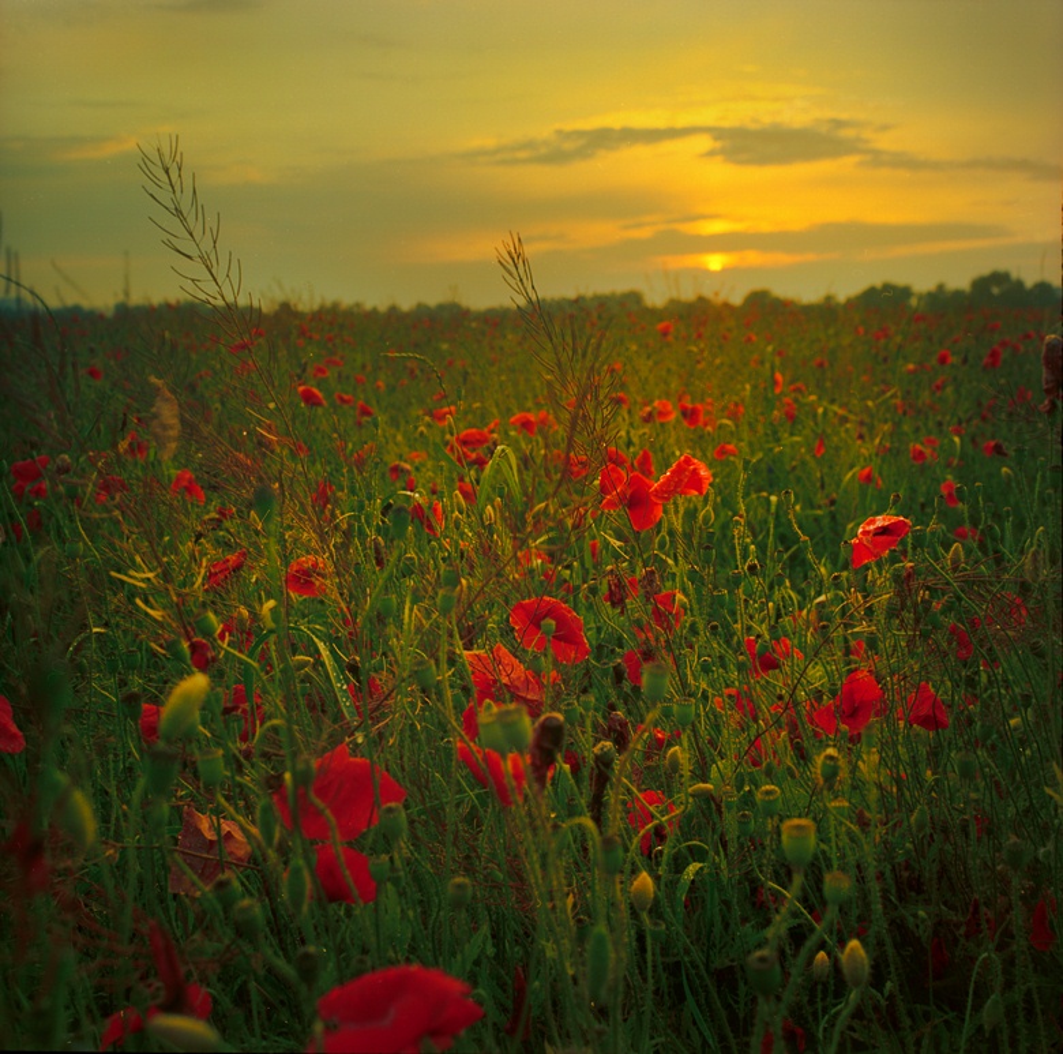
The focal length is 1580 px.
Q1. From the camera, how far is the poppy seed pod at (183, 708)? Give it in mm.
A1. The camera is separated from the poppy seed pod at (183, 708) by 430 millimeters.

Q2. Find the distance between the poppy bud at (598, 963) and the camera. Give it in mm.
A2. The camera is separated from the poppy bud at (598, 963) by 410 millimeters.

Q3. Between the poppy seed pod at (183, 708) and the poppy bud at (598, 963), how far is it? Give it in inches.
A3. The distance of the poppy bud at (598, 963) from the poppy seed pod at (183, 708) is about 5.2 inches.

